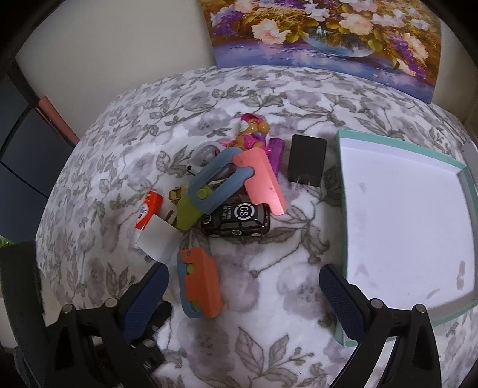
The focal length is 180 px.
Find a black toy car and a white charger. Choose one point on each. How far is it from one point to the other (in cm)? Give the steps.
Black toy car: at (236, 219), depth: about 17.1 cm
White charger: at (158, 239), depth: about 18.0 cm
Difference across the image: about 8.6 cm
Depth difference = 18.0 - 17.1 = 0.9 cm
Straight-line distance = sqrt(difference across the image^2 + depth difference^2) = sqrt(8.6^2 + 0.9^2) = 8.6 cm
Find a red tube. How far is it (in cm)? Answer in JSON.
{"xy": [148, 210], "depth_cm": 20.7}
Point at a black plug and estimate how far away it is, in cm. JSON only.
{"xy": [306, 164], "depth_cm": 18.2}
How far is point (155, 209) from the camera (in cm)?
21.4
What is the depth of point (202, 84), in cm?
35.4
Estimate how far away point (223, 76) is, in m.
0.35
